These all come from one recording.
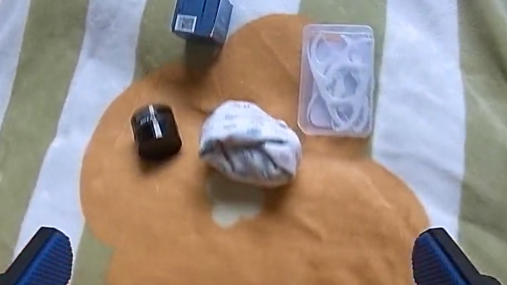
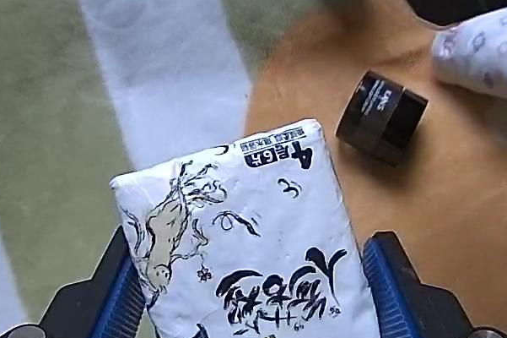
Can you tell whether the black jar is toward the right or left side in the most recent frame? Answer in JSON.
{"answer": "right"}
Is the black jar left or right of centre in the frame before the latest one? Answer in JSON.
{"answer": "left"}
